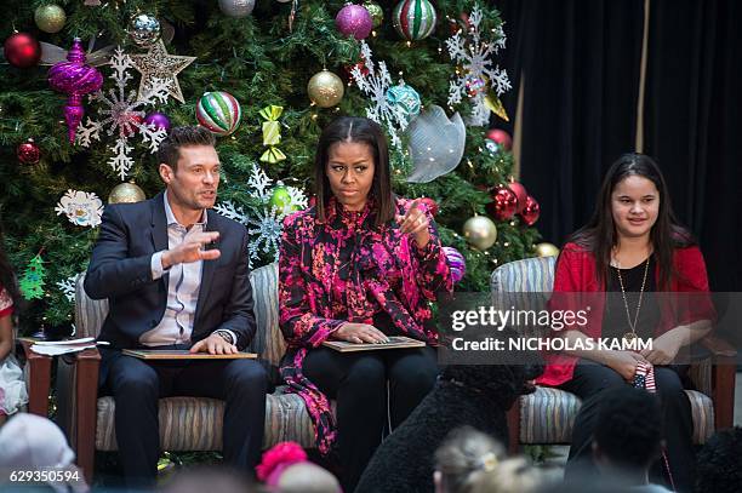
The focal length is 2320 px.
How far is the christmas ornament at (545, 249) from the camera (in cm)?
1200.0
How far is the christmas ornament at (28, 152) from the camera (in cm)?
983.6
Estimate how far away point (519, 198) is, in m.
11.922
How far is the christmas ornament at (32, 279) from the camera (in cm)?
994.5
